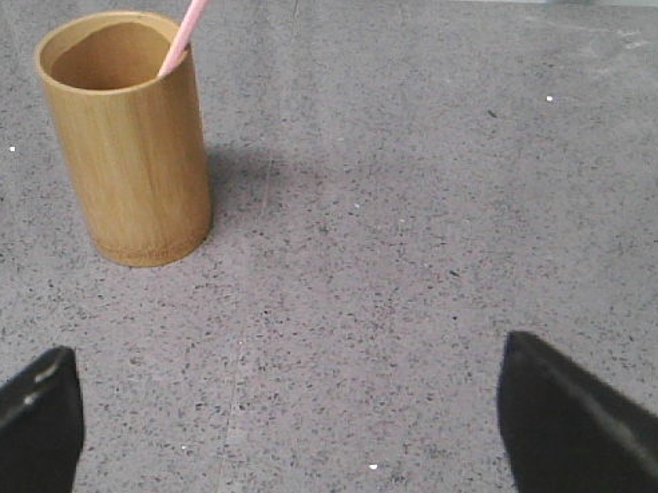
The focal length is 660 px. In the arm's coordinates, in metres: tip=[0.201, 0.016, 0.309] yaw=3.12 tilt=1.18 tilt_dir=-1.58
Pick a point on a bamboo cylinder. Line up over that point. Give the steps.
Bamboo cylinder: pixel (127, 124)
Spot straight below the gripper: below the picture
Gap right in the picture ≈ -0.084 m
Gap up in the picture ≈ 0.198 m
Picture right, in the arm's axes = (cos(yaw), sin(yaw)) = (cos(3.12), sin(3.12)) = (-1.000, 0.022)
Picture up, in the arm's axes = (-sin(yaw), cos(yaw)) = (-0.022, -1.000)
Move = gap right × picture right + gap up × picture up = -0.084 × (-1.000, 0.022) + 0.198 × (-0.022, -1.000) = (0.080, -0.200) m
Goal = tip + move = (0.201, 0.016) + (0.080, -0.200) = (0.281, -0.184) m
Distance to move = √(0.080² + (-0.200)²) = 0.215 m
Lined up before moving (within 0.02 m)? 0.215 ≥ 0.02, so no
